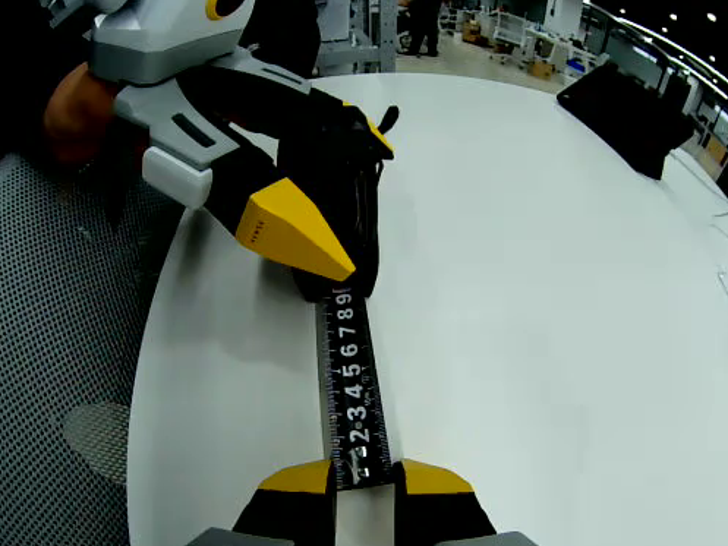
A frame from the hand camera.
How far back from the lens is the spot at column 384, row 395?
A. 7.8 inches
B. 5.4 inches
B.
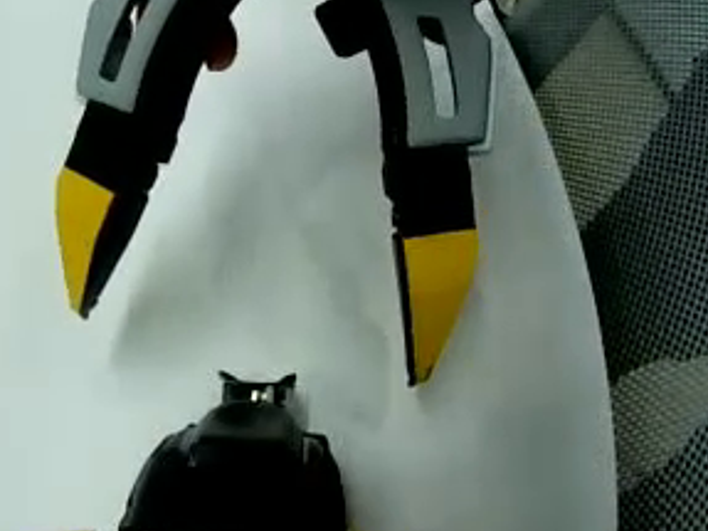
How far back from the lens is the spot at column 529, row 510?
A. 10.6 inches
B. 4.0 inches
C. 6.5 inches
C.
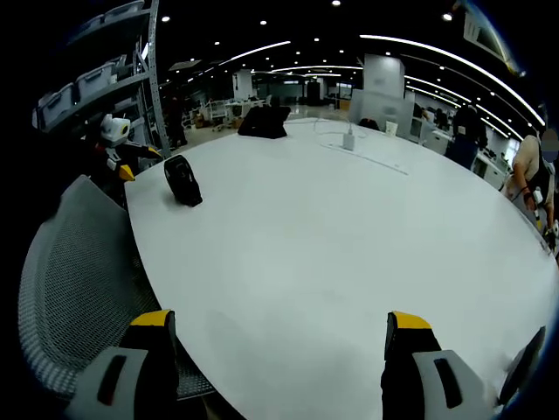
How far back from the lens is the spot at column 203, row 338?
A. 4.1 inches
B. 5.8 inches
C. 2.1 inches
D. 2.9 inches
B.
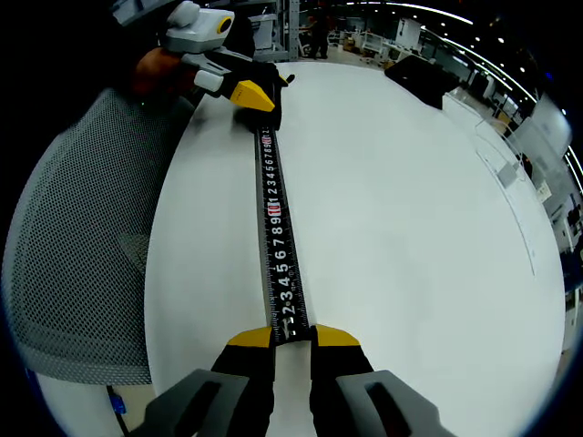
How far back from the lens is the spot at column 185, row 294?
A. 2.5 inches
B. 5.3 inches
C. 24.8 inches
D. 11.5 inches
B.
